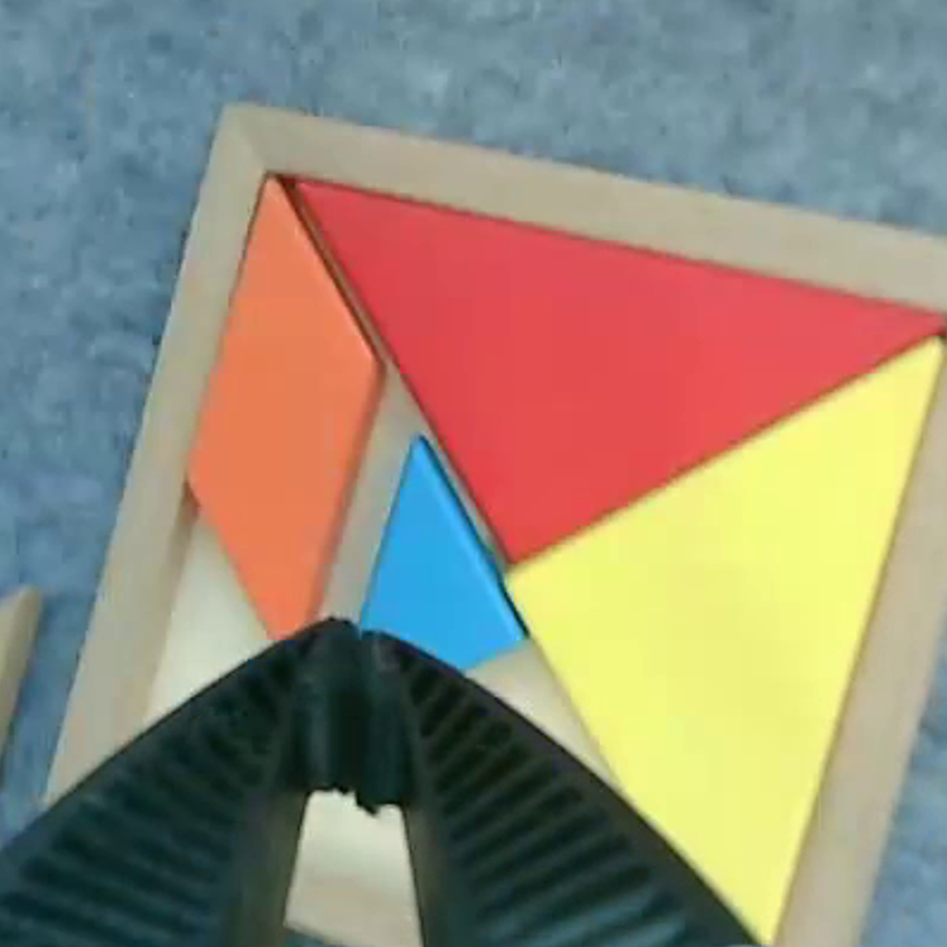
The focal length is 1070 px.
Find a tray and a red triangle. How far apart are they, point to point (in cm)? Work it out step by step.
Tray: pixel (591, 186), depth ≈ 15.4 cm
Red triangle: pixel (591, 367), depth ≈ 15.2 cm
Offset in the image plane ≈ 2.6 cm
Depth offset = 15.4 - 15.2 = 0.2 cm
Total distance = sqrt(offset in the image plane^2 + depth offset^2) = sqrt(2.6^2 + 0.2^2) = 2.6 cm
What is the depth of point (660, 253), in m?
0.151
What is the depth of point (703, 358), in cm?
14.9
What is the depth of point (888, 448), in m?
0.144
